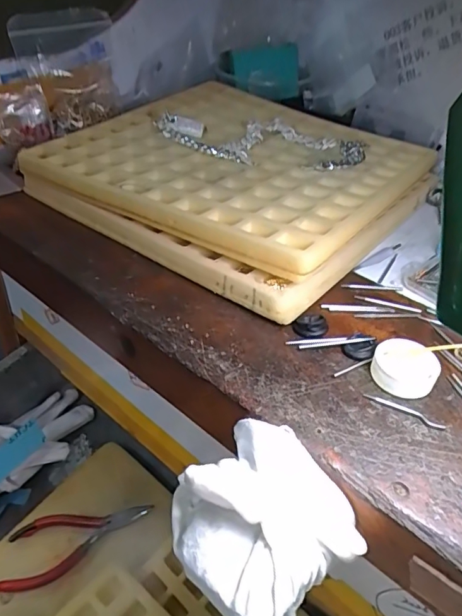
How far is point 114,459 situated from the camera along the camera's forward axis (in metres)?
0.46

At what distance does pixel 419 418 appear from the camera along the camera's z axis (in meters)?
0.23

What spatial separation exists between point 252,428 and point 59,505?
300 millimetres

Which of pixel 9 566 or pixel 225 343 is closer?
pixel 225 343

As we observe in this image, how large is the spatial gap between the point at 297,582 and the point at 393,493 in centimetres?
5.3

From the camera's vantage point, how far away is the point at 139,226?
1.063ft

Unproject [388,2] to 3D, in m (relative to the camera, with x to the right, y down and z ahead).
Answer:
(0.160, -0.310, 0.483)

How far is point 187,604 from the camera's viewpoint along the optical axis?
36.4cm

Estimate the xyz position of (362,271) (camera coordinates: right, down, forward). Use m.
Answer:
(0.092, -0.026, 0.333)

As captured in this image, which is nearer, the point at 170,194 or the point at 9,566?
the point at 170,194

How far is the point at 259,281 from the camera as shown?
11.10 inches

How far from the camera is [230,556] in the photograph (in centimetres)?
19.1

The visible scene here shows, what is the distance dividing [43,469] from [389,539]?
1.234ft

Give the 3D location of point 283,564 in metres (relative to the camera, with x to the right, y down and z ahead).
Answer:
(0.020, 0.099, 0.184)

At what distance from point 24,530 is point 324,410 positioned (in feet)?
1.08

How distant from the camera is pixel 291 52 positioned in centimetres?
51.8

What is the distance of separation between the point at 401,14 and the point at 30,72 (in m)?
0.36

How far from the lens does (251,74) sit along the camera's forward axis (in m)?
0.51

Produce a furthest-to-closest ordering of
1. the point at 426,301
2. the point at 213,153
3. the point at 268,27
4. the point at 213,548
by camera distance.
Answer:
1. the point at 268,27
2. the point at 213,153
3. the point at 426,301
4. the point at 213,548

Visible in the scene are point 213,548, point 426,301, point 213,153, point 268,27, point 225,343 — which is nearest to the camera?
point 213,548

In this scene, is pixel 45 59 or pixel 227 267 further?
pixel 45 59

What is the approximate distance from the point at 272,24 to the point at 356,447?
0.46m

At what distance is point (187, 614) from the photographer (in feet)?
1.18
